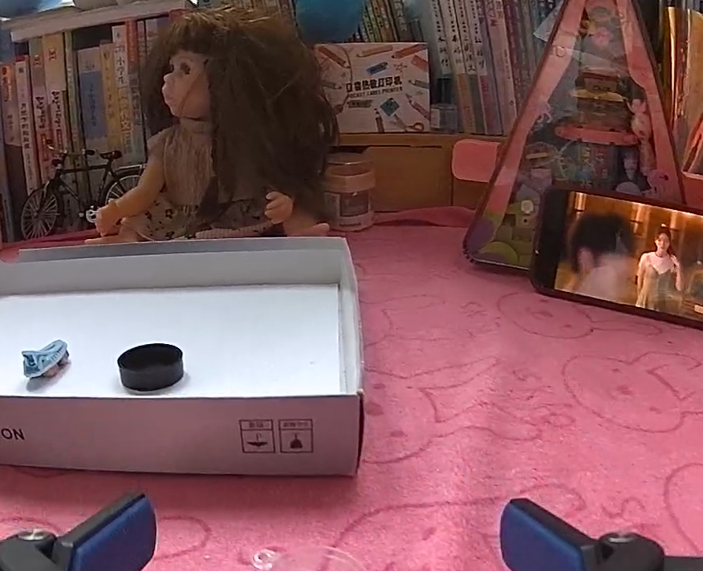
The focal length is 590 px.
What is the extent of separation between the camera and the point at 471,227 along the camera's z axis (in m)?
0.458

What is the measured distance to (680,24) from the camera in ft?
1.841

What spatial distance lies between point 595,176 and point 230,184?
11.96 inches

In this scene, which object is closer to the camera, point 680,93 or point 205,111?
point 205,111

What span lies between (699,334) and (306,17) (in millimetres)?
476

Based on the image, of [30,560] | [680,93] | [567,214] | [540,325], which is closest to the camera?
[30,560]

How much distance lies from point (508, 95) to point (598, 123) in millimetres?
235

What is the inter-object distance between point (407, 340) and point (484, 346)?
0.143 feet

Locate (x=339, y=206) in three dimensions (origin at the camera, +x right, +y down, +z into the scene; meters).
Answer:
(-0.011, -0.075, 0.564)

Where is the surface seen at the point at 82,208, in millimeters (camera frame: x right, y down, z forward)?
(-291, -90, 604)

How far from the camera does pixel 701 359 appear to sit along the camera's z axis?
315mm

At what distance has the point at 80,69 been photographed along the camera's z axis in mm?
594

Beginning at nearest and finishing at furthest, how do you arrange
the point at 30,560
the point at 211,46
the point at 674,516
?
the point at 30,560 → the point at 674,516 → the point at 211,46

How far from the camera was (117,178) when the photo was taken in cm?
60.6

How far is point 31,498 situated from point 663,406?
0.942ft

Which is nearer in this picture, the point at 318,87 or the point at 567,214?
the point at 567,214

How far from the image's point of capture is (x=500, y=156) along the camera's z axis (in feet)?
1.420

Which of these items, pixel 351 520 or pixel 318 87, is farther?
pixel 318 87

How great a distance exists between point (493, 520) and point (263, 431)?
0.087 meters

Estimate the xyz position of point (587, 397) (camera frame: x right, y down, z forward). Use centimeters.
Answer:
(11.6, 5.2, 27.4)

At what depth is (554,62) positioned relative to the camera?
0.394m

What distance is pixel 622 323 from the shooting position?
1.195 ft

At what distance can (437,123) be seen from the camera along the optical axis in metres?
0.613
